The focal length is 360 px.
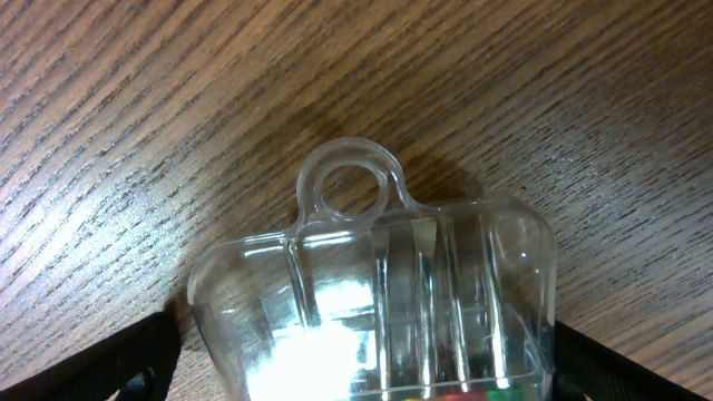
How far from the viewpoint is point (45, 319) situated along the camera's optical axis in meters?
0.094

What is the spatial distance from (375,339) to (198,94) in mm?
67

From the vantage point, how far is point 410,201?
8.2 cm

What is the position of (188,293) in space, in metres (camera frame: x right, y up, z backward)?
(-0.041, -0.024, -0.090)

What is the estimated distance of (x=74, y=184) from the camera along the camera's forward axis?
8.2cm

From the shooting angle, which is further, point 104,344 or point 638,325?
point 638,325

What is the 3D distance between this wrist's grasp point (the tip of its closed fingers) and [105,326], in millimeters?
66

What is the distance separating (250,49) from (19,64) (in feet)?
0.157

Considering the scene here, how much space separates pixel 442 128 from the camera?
78mm

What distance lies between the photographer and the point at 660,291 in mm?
91

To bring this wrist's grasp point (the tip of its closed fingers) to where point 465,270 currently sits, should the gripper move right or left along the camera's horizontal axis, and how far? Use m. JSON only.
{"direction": "right", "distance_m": 0.026}

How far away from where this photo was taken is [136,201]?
0.083 m

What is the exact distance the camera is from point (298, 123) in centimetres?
7.8

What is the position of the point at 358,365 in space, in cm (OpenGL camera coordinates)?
(0.1, -4.0, -8.6)

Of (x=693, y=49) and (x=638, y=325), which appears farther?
(x=638, y=325)

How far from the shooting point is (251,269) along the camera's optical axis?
0.280ft

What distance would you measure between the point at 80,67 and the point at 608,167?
0.116 metres

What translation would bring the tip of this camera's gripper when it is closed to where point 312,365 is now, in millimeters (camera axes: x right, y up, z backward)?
(-10, -5, 8)

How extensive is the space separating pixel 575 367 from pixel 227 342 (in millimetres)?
79

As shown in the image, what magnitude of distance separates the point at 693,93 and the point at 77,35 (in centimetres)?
12.7

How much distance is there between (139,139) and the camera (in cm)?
7.9

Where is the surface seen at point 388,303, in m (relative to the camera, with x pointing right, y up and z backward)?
(0.008, -0.024, -0.083)

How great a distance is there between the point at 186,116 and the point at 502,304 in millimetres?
83
